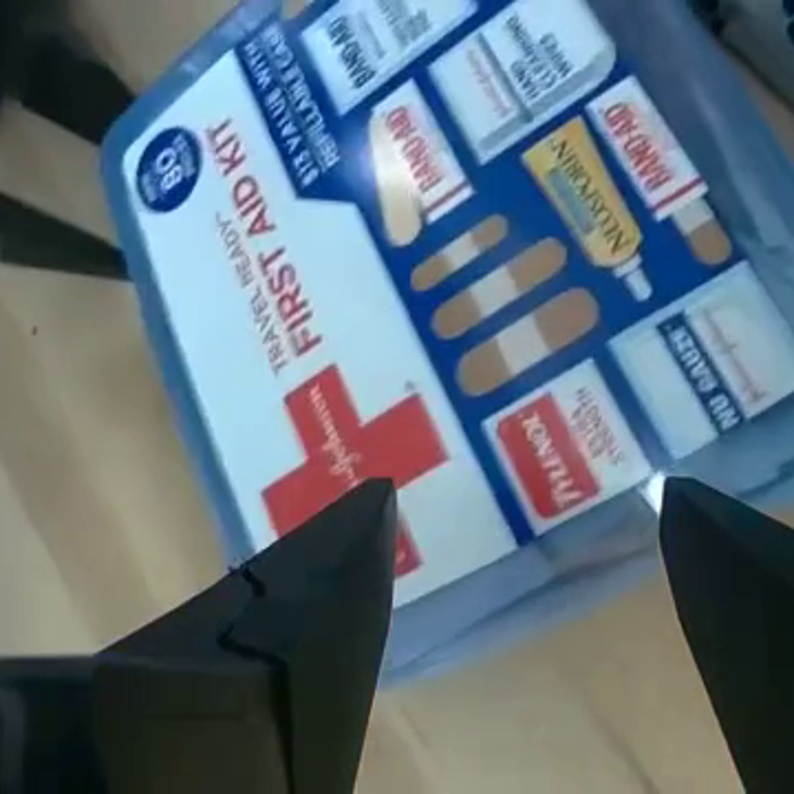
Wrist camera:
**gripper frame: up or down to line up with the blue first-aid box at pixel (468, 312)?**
up

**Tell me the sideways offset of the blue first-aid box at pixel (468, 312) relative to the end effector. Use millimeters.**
13 mm left

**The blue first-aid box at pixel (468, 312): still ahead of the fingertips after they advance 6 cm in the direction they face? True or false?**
false

